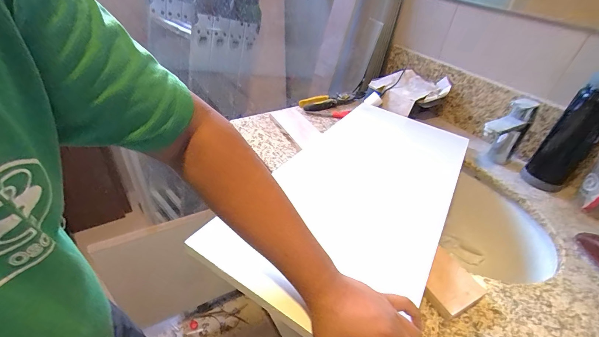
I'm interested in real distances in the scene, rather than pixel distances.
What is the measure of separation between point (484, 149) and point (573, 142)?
185mm

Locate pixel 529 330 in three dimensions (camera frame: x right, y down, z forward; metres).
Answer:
(0.317, 0.224, 0.402)

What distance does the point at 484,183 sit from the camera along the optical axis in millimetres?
710

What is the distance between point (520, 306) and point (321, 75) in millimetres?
968

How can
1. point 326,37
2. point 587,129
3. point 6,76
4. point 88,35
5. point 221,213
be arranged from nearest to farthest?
1. point 6,76
2. point 88,35
3. point 221,213
4. point 587,129
5. point 326,37

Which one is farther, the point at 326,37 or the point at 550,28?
the point at 326,37

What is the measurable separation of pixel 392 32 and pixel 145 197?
96.9cm

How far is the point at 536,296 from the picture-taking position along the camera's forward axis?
444 mm

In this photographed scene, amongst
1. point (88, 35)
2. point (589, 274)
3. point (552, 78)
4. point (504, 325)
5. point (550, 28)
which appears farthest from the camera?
point (552, 78)

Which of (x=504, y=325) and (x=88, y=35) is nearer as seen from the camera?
(x=88, y=35)

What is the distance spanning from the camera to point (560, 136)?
0.630m

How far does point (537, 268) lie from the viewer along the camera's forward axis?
62.0 centimetres

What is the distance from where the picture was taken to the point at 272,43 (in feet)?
4.436

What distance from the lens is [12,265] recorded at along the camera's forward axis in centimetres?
19.0

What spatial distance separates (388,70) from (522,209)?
617mm

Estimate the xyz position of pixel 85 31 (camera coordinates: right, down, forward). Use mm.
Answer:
(-163, -104, 221)

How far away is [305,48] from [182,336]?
1.286 meters

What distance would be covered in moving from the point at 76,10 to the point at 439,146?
824mm

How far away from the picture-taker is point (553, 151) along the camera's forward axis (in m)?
0.648

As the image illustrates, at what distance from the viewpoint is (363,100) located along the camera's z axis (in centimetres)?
90.5

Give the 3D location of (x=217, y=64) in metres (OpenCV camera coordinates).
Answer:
(-0.283, -0.359, 1.004)

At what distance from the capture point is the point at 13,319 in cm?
19.0
